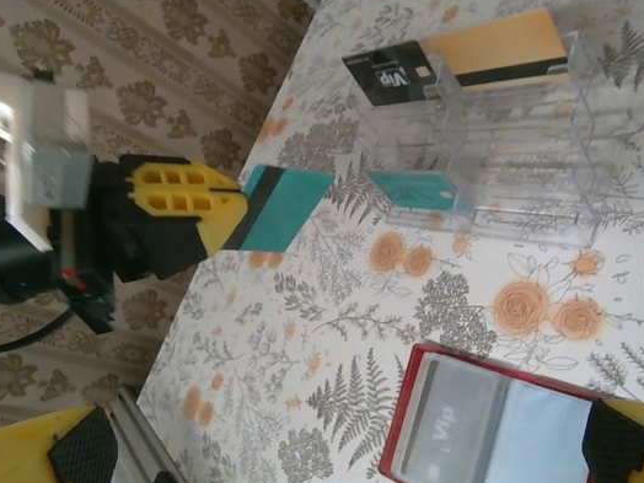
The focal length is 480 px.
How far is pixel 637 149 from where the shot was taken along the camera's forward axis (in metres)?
0.319

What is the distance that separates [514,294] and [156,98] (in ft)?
1.928

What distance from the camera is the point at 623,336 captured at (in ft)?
0.933

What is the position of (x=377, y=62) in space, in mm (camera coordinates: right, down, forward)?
(46, -146, 388)

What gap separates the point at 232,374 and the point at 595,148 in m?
0.439

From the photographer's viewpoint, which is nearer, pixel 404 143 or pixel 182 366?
pixel 404 143

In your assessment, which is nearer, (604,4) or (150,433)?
(604,4)

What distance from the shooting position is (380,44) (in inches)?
23.45

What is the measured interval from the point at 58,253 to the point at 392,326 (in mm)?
272

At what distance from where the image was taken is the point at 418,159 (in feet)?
1.550

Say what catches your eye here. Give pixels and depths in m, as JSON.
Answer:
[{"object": "teal card", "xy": [286, 207], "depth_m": 0.303}, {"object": "grey card", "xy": [443, 434], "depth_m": 0.335}]

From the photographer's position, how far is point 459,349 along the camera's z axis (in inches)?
14.30

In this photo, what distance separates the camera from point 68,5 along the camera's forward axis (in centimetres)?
63.1

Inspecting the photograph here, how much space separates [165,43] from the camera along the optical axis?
0.708 meters

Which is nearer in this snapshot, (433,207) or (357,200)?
(433,207)

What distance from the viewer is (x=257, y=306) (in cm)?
57.9

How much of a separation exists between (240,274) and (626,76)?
47.1cm

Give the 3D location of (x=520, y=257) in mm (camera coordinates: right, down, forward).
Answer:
(149, 12, 354)
